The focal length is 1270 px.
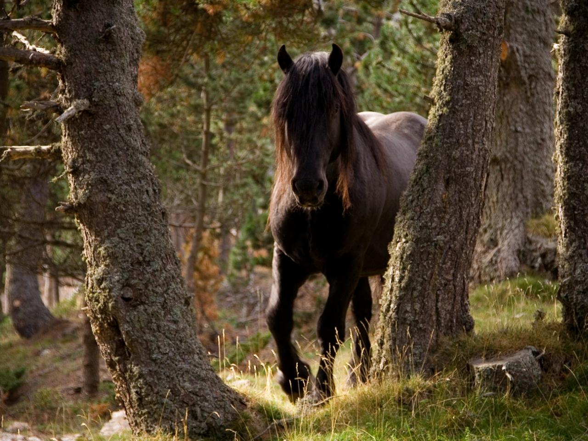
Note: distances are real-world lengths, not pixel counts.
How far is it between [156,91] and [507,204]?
18.2ft

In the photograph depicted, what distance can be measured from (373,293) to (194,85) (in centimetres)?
1309

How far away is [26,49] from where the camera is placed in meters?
9.27

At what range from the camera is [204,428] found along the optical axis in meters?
8.55

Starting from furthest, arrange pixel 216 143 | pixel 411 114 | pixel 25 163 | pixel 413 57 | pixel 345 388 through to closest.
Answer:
pixel 216 143 → pixel 413 57 → pixel 25 163 → pixel 411 114 → pixel 345 388

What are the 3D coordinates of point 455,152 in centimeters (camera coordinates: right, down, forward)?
(122, -51, 959)

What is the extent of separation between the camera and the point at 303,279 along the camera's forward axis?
38.7 feet

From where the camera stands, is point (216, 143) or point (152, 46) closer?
point (152, 46)

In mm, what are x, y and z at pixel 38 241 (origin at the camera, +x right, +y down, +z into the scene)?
(-4240, 347, 21156)

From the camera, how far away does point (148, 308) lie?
866 centimetres

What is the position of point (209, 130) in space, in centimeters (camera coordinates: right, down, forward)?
(-180, -192, 2711)

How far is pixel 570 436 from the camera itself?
7801mm

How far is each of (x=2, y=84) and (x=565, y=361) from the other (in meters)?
10.2

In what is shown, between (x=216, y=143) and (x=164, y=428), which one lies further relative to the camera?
(x=216, y=143)

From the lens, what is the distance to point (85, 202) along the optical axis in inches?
344

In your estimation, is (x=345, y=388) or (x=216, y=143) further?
(x=216, y=143)

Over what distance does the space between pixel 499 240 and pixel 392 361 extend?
8723 millimetres

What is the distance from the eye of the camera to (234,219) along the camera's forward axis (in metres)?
31.8

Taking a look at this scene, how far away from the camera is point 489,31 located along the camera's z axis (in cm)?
970

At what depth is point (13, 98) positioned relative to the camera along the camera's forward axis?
58.8ft

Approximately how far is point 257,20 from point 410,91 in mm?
8651

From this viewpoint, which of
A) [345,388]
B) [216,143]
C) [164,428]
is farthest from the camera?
[216,143]

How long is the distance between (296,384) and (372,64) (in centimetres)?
1498
